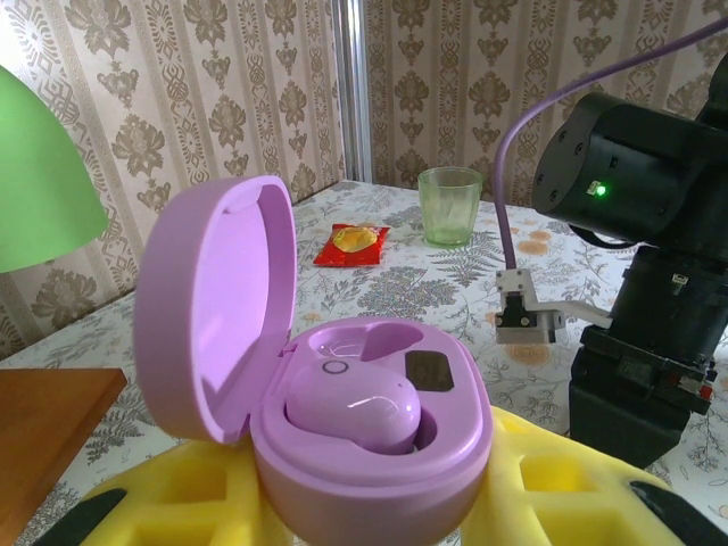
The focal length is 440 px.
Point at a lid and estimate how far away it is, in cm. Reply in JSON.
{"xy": [216, 284], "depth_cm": 7.8}
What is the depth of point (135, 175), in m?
0.535
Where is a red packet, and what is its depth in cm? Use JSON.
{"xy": [353, 245], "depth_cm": 58.7}
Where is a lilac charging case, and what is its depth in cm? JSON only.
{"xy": [218, 361], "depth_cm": 7.8}
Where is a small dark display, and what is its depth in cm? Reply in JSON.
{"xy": [428, 366], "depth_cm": 8.3}
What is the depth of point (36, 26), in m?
0.423
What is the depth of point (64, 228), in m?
0.237
